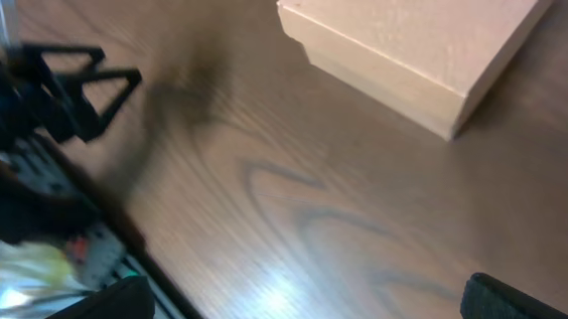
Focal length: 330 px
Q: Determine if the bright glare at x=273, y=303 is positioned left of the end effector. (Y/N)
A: Y
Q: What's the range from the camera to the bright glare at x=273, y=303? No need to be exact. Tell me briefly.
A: Roughly 35 centimeters from the viewpoint.
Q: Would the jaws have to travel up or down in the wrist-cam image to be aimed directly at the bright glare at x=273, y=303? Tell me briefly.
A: Down, in its own frame.
